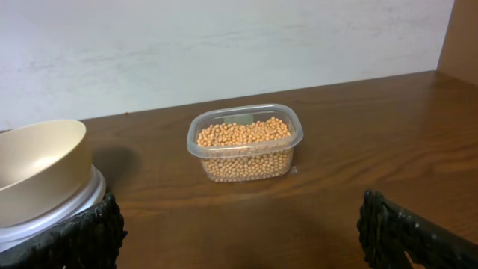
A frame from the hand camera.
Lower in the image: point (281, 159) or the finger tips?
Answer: In the image, the finger tips appear lower than point (281, 159).
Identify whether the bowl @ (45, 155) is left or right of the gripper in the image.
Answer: Left!
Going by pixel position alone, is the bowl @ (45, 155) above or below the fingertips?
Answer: In the photo, the bowl @ (45, 155) is above the fingertips.
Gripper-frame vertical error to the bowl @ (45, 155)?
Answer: Shift 11.6 cm down.
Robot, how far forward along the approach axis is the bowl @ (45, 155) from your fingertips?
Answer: The bowl @ (45, 155): 25.1 cm.
